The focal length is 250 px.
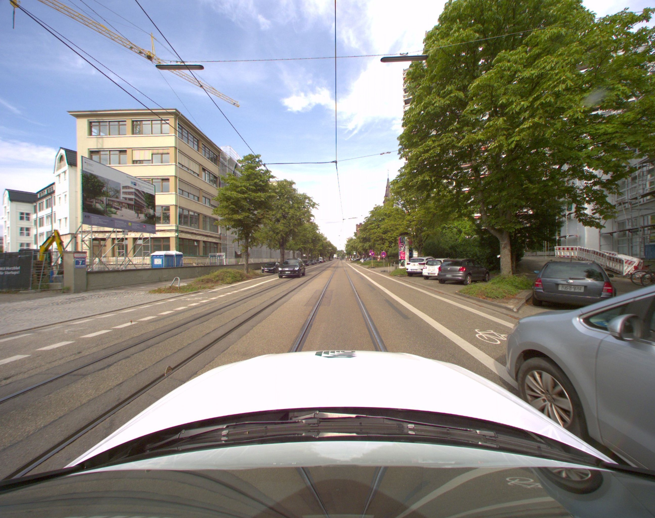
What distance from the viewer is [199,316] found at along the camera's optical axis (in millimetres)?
6742

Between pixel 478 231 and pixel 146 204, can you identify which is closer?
pixel 146 204

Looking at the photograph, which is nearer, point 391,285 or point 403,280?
point 391,285

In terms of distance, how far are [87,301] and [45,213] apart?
78103 millimetres

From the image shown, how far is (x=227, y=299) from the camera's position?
31.7ft

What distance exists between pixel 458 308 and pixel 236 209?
1804 centimetres

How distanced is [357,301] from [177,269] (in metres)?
16.6

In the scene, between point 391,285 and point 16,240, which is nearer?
point 391,285

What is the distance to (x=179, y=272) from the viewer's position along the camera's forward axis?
19.4m

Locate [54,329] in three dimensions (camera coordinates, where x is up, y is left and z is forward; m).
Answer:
(-1.72, 6.75, 5.95)

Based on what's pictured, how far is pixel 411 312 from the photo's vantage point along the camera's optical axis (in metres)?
6.82

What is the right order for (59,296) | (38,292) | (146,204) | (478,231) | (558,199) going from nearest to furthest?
(59,296), (38,292), (558,199), (146,204), (478,231)

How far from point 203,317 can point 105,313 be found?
14.2 feet

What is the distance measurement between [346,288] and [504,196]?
8077mm

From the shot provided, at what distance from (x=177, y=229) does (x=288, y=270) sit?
2147 cm

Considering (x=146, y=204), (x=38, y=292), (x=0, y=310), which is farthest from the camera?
(x=146, y=204)

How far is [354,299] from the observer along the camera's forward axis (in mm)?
9116

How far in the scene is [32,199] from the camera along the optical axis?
6576 cm

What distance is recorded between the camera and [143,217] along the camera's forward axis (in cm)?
1662

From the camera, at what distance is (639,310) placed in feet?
5.10

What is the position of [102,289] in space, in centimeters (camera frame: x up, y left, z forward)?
(-167, 1229, 1315)

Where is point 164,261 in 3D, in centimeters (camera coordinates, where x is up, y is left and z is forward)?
(-27, 1326, 1933)

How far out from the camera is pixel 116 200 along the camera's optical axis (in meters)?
14.6
